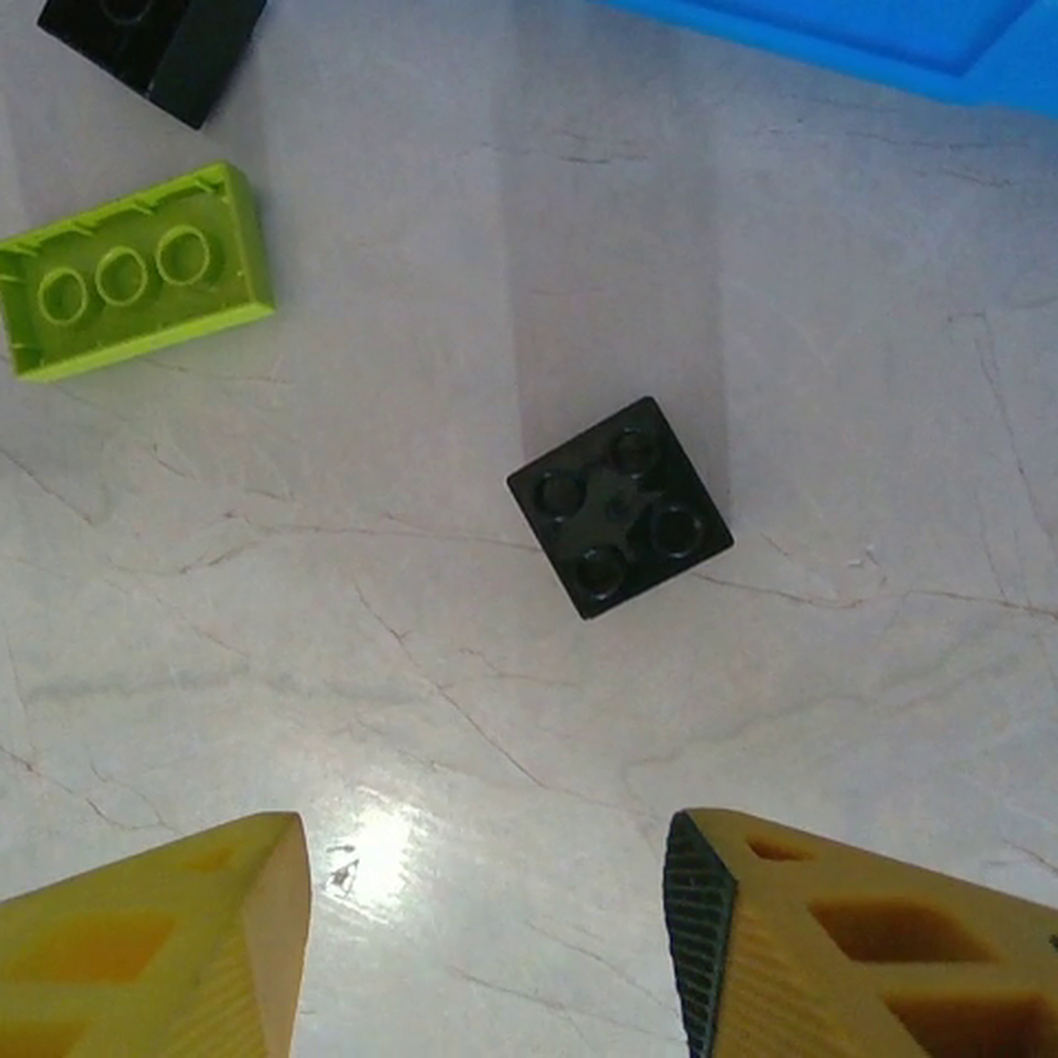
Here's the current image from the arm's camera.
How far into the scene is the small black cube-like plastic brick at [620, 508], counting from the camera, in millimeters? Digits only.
158

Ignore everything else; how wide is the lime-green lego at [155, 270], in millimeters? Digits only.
33

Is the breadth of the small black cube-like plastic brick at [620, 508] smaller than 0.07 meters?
yep

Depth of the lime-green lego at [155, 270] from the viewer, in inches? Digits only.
7.5

